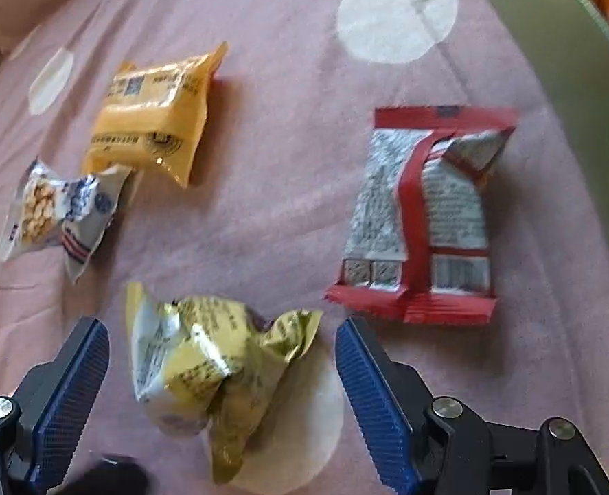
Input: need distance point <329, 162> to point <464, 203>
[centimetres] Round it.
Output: 7 cm
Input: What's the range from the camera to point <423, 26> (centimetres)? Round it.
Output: 17 cm
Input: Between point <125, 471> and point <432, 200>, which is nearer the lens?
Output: point <432, 200>
